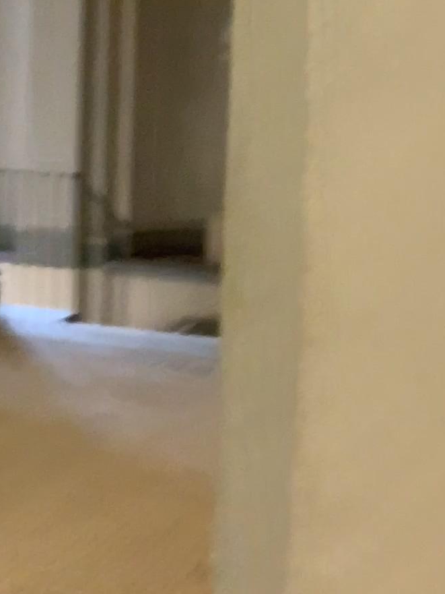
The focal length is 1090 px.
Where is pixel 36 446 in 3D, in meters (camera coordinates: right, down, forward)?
(-0.80, 0.63, 4.79)

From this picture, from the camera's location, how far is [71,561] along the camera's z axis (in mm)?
3666

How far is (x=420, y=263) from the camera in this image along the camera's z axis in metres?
1.60

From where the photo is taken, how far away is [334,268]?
1.65 metres

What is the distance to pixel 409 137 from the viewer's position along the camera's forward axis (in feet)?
5.18

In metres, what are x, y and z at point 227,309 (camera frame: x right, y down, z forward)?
(0.01, 0.02, 1.92)

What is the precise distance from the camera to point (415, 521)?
1.67 m

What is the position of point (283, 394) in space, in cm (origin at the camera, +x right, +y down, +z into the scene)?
(10, 16, 186)

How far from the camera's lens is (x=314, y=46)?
5.31 ft

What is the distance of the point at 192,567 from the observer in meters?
3.65

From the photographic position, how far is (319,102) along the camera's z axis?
5.32 ft

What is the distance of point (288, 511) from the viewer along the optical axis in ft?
5.78
